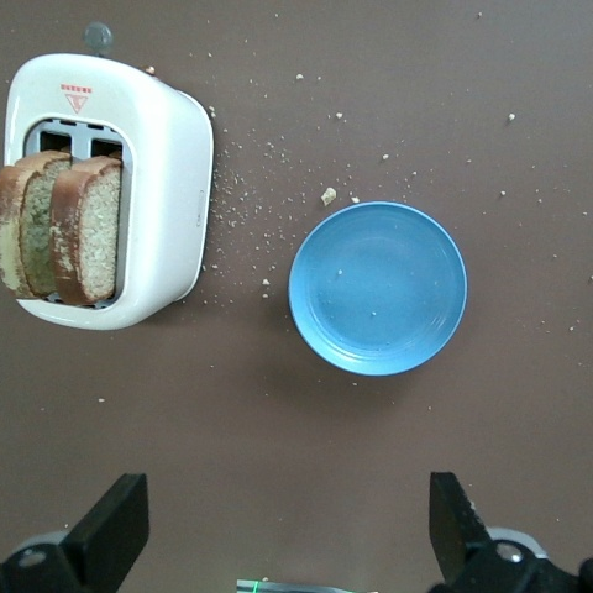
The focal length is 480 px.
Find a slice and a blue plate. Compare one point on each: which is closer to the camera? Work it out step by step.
Slice: at (87, 192), depth ≈ 32.5 cm
Blue plate: at (378, 281), depth ≈ 54.8 cm
Depths: 32.5 < 54.8
Closer to the camera: slice
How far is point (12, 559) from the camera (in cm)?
10.4
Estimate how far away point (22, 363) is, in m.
0.590
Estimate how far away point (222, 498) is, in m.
0.627
